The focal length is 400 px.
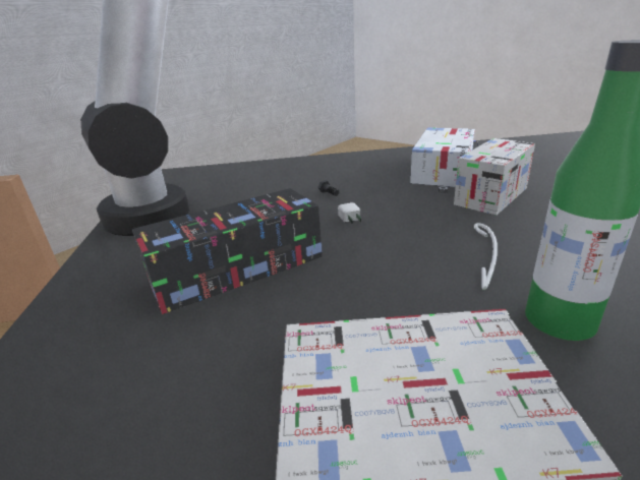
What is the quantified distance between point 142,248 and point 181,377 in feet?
0.435

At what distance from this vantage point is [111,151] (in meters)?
0.524

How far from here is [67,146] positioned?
2.493m

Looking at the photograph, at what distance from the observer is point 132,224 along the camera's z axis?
0.567 metres

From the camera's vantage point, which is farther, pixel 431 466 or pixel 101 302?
pixel 101 302

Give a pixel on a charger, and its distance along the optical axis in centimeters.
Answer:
(349, 213), 56.6 centimeters

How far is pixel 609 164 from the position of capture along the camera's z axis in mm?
276

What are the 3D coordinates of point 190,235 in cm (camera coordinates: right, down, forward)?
(-13.1, -0.4, 41.1)

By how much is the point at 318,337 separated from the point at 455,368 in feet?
0.357

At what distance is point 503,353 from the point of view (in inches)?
11.91

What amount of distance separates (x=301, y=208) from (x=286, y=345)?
0.175 meters

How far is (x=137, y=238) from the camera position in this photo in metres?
0.412

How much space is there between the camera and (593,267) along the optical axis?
30.7cm

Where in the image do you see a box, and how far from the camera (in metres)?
[492,175], 0.546 metres

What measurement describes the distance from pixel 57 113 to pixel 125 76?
2.355m

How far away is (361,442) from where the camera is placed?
246 millimetres

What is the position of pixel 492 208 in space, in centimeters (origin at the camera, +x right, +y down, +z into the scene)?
(24.5, -4.4, 56.4)

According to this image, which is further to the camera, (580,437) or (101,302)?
(101,302)
